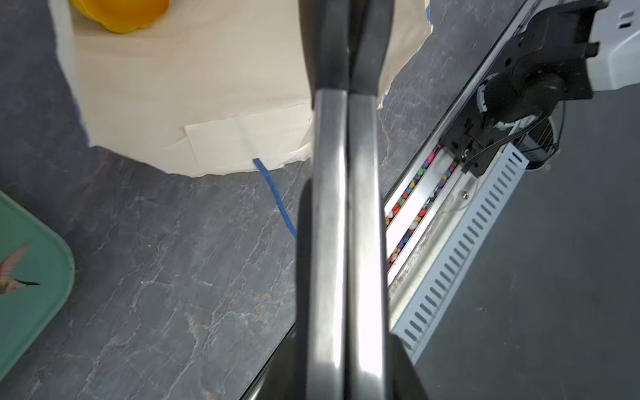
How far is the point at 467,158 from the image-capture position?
0.40 m

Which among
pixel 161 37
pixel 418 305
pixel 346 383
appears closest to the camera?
pixel 346 383

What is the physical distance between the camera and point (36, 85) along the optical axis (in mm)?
336

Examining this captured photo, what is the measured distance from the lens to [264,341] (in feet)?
1.17

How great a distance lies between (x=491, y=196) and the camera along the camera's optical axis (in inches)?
16.30

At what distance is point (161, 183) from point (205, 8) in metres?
0.18

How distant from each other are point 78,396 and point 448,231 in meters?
0.42

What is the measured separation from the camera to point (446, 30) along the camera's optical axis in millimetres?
422

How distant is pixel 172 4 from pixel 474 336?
1.591 ft

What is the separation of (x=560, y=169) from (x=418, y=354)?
307mm

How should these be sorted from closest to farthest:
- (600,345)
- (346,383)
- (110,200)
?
1. (346,383)
2. (110,200)
3. (600,345)

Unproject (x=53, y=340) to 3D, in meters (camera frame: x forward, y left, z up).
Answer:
(0.325, 0.250, -0.122)

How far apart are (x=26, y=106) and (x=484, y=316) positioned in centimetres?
55.1

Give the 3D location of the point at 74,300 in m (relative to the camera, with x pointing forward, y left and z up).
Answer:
(0.330, 0.236, -0.090)

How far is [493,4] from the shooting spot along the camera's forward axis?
0.44 m

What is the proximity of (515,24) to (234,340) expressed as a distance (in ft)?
1.77

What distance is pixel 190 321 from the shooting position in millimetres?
346

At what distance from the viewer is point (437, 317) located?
0.39 m

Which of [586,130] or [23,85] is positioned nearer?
[23,85]

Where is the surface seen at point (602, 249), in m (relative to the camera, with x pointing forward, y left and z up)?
(0.435, -0.392, -0.063)

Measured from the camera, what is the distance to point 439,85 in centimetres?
41.4

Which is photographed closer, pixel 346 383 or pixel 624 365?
pixel 346 383

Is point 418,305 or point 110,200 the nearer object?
point 110,200
